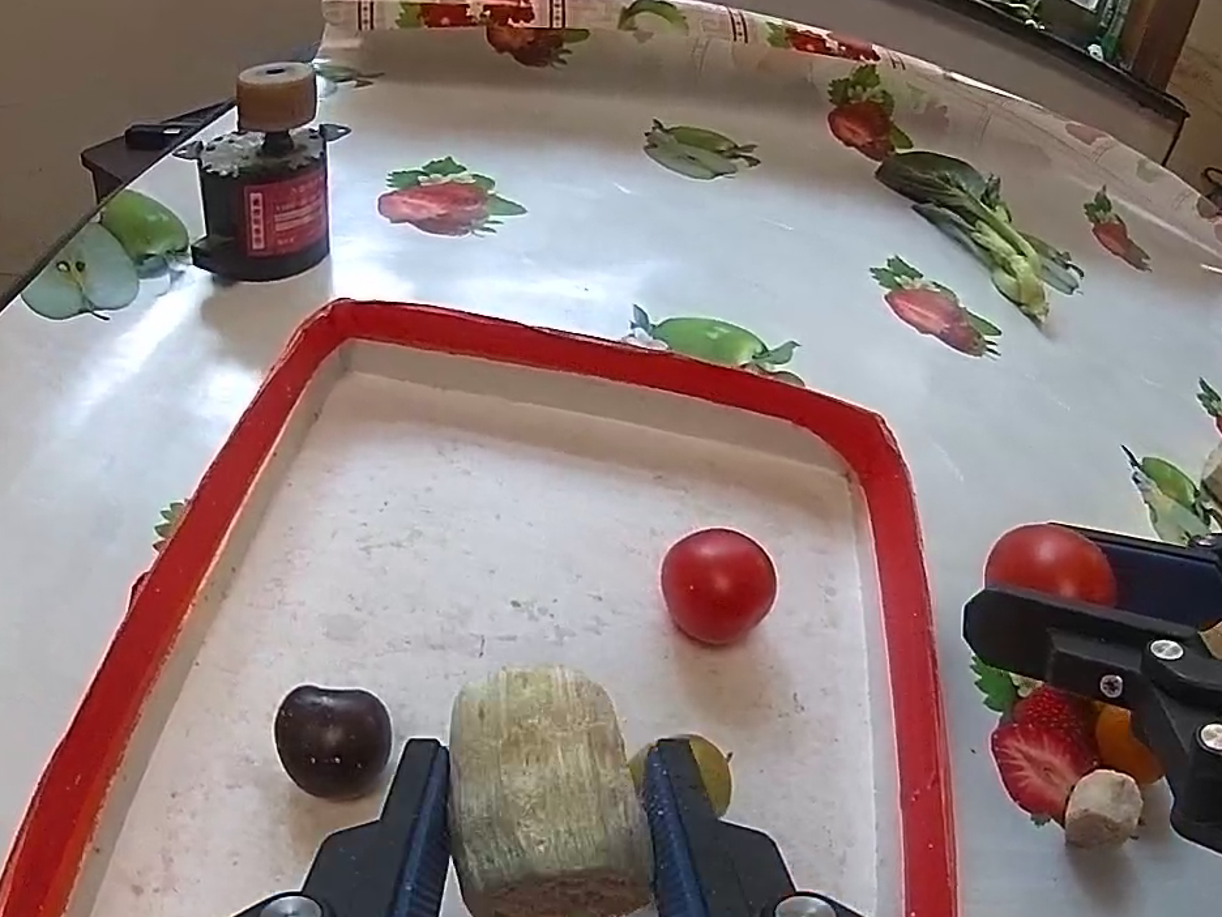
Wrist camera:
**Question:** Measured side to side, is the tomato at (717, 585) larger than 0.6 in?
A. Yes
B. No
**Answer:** A. Yes

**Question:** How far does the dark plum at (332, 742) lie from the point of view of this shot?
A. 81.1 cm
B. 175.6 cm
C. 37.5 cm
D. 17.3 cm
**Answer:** D. 17.3 cm

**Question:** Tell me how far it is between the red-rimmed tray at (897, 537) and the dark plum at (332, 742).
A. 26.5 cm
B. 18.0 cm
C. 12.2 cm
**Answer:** B. 18.0 cm

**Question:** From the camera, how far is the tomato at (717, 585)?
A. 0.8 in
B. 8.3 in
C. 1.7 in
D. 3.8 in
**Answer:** B. 8.3 in

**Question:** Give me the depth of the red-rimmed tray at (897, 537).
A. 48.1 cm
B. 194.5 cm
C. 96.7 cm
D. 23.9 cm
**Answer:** D. 23.9 cm

